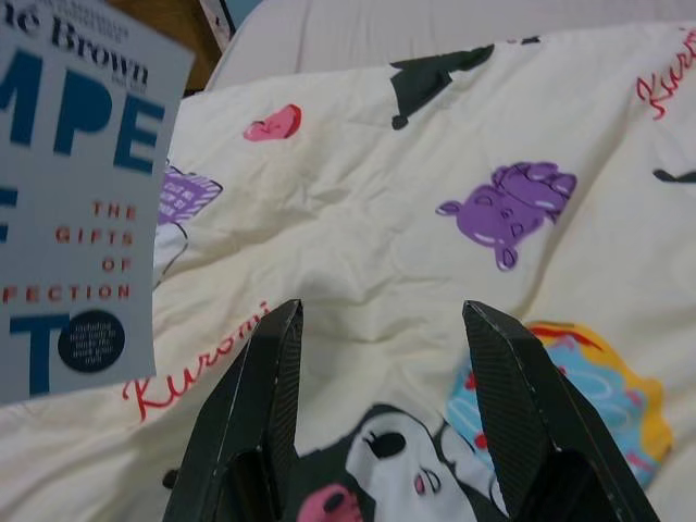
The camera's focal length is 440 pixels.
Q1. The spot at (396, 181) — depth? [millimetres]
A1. 447 mm

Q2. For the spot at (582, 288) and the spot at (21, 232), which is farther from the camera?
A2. The spot at (582, 288)

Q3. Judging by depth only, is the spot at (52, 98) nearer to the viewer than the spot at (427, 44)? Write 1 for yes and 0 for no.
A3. 1

